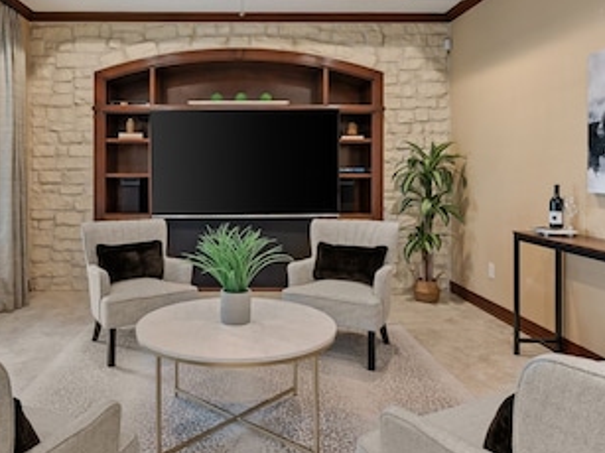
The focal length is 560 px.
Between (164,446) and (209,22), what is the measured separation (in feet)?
12.7

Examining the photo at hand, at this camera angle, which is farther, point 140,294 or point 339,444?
point 140,294

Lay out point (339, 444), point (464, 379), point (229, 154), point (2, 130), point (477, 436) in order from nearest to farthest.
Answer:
1. point (477, 436)
2. point (339, 444)
3. point (464, 379)
4. point (2, 130)
5. point (229, 154)

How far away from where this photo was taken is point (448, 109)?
5.46 m

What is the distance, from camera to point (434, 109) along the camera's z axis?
17.8 ft

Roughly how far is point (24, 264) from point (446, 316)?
3570mm

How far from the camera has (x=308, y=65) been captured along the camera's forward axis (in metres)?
5.32

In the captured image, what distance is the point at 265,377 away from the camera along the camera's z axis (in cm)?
326

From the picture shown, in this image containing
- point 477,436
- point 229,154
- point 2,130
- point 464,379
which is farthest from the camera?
point 229,154

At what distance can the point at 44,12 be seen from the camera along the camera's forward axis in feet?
15.7

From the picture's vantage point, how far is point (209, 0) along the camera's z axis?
4744 mm

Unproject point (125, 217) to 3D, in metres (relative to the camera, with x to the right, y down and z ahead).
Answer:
(-1.71, -0.10, 5.18)

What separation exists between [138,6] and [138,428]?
12.1 ft

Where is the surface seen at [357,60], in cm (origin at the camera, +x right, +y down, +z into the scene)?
(51, -161, 528)

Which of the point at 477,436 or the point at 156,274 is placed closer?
the point at 477,436

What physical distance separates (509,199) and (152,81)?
324 cm

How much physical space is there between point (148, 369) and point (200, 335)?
109 centimetres

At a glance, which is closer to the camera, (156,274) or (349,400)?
(349,400)

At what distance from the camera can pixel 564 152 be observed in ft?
12.5

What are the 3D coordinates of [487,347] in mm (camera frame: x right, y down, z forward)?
(1209, 782, 4019)

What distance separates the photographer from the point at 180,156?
16.7ft

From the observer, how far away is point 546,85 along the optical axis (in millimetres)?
3937

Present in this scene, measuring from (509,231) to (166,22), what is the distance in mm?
3501
